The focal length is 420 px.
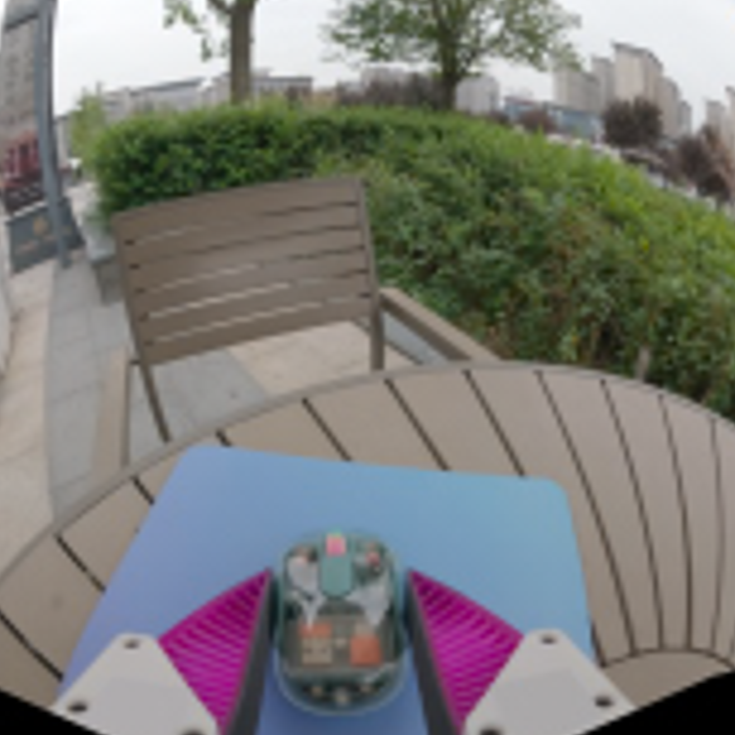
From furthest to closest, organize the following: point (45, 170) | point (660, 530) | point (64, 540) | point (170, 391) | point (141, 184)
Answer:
point (45, 170), point (141, 184), point (170, 391), point (660, 530), point (64, 540)

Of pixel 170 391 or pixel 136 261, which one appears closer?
pixel 136 261

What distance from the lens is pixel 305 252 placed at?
761 millimetres

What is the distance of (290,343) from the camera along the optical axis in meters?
1.91

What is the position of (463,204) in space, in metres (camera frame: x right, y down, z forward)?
(0.539, -0.920, 2.185)

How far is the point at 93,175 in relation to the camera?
2.38 metres

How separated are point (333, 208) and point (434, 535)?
689 mm

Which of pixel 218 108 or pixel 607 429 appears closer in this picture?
pixel 607 429

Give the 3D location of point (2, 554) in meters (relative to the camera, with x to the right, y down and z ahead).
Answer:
(-1.157, 0.553, 0.832)

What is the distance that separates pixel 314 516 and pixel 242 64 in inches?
191.91

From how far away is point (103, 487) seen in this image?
0.24m

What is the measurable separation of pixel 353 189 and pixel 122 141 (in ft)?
8.43

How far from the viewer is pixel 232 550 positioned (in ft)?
0.67

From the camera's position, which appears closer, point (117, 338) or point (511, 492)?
point (511, 492)

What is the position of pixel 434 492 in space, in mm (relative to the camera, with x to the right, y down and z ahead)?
(42, 75, 246)

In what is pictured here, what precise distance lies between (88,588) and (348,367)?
5.240 ft

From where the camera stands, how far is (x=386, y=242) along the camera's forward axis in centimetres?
218.9

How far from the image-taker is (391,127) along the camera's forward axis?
3.14 meters

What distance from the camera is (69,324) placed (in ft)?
7.13

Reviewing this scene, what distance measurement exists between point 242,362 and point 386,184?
121.7 centimetres

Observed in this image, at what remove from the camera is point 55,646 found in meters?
0.14

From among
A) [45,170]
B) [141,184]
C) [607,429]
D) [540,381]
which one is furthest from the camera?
[45,170]

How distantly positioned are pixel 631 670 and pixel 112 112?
5154 mm
